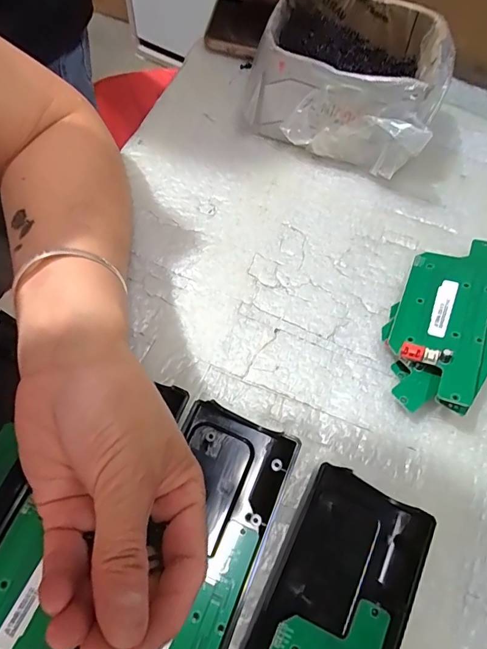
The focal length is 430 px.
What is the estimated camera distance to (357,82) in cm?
29.2

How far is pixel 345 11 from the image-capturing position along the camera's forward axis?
324 mm

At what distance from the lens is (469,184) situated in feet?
1.191

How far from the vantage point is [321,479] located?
0.832 ft

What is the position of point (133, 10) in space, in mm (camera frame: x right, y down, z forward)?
(-343, -985, 1332)

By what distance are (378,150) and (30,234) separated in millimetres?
256

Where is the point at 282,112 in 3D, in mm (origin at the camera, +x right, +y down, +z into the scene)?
(31, -167, 334)

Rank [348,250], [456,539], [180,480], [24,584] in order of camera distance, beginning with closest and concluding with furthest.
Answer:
[180,480] → [24,584] → [456,539] → [348,250]

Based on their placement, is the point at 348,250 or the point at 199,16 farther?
the point at 199,16

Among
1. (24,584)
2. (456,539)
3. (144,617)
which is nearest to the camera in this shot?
(144,617)

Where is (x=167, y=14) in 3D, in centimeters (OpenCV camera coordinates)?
(-21.0, -85.6, 117.5)

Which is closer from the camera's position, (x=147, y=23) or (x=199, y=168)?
(x=199, y=168)

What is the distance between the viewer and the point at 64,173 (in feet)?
0.839

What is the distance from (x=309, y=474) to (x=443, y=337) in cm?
12.3

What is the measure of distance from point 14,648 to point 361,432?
8.49 inches

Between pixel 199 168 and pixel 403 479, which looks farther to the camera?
pixel 199 168

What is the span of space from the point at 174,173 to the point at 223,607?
0.961ft

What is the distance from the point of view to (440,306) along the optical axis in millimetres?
287

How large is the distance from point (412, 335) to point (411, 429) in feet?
0.200

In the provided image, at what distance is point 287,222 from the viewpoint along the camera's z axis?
33.2cm

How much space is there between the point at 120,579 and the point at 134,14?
1640 millimetres

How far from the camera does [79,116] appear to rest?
0.277 m

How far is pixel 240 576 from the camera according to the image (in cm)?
22.9
